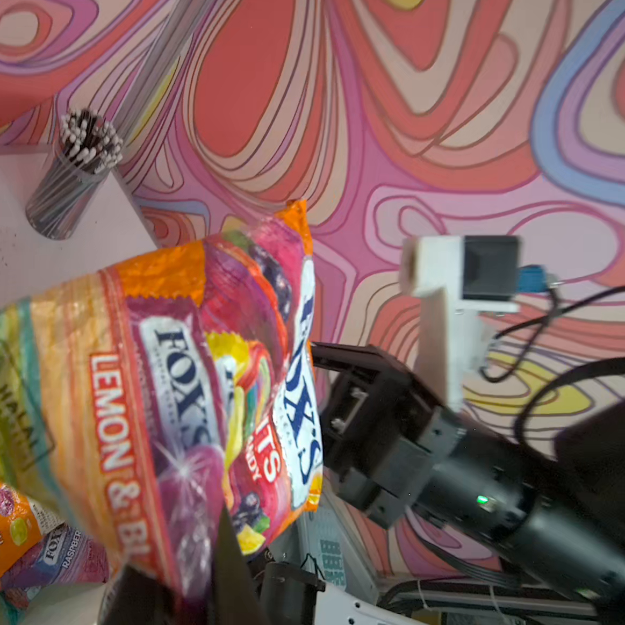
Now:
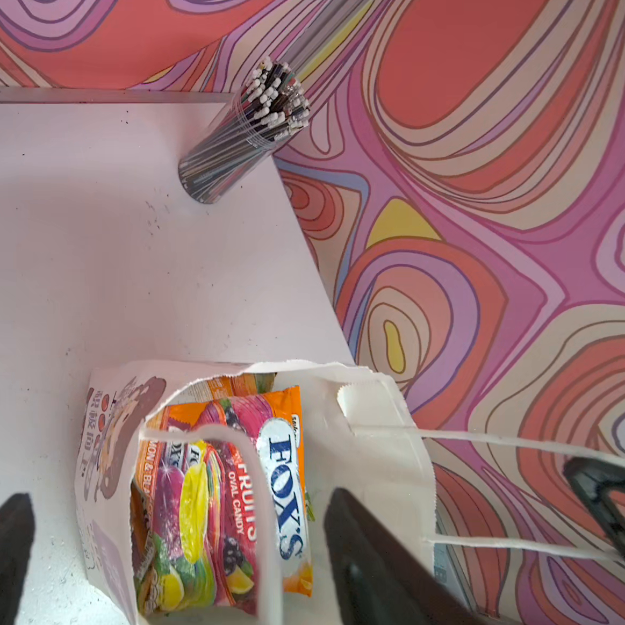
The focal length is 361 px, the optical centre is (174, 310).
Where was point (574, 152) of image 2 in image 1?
[330, 160]
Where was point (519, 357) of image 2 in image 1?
[342, 330]
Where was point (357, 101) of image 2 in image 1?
[184, 142]
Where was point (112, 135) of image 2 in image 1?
out of view
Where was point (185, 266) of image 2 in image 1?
hidden
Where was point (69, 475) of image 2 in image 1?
out of view
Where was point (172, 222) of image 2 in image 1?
[22, 259]
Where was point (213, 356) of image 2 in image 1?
hidden
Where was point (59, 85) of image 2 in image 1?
out of view
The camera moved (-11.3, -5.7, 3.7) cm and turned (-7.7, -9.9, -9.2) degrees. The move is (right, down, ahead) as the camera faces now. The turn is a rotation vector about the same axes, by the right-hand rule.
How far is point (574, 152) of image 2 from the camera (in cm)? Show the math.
Match in image 1: (330, 160)
Lens distortion: small, but non-square pixels can throw off triangulation
Depth by eye ~ 42.6 cm
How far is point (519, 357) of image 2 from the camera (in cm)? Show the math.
Match in image 1: (342, 330)
Lens distortion: small
Without the rotation = (342, 330) rotated by (7.7, 9.9, 9.2) degrees = (422, 316)
Shift in x = 422 - 519 = -97 px
Pixels from centre = 422 - 174 = 248 px
Depth = (focal length * move right - pixels from centre * move ahead) / shift = (361 * (-11.3) - 248 * 3.7) / (-97) = (-4079.3 - 917.6) / (-97) = -4996.9 / (-97) = 51.5 cm
